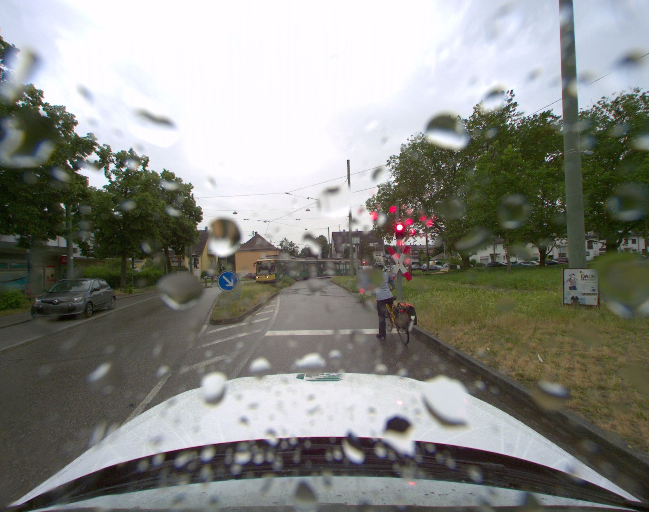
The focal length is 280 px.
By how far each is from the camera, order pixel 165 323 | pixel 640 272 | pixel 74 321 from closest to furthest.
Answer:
pixel 165 323, pixel 74 321, pixel 640 272

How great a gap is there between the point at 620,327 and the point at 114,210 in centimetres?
2612

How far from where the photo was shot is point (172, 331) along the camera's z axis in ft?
25.5

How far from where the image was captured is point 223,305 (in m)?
10.7

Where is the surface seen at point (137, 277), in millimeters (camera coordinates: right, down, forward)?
(-21184, 2394, 30691)

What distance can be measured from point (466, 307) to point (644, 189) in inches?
1063

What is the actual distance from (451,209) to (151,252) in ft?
108

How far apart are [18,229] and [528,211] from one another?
106 ft

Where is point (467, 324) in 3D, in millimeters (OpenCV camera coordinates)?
(3175, 1528, 6293)

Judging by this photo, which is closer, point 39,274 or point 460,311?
point 460,311

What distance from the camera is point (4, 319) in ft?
33.0

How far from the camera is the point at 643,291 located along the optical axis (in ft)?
34.4

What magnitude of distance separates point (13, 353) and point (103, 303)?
652 cm

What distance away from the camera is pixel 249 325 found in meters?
7.68

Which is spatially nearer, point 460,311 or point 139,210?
point 460,311

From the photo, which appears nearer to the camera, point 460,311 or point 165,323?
point 460,311

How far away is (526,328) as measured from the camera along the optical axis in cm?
569

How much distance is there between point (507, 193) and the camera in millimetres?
19085

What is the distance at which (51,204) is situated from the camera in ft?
46.1

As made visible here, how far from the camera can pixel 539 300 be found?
24.5ft

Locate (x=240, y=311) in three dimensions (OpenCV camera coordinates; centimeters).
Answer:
(-273, 178, 887)

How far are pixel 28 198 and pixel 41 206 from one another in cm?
234

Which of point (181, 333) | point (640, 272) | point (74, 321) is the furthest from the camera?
point (640, 272)
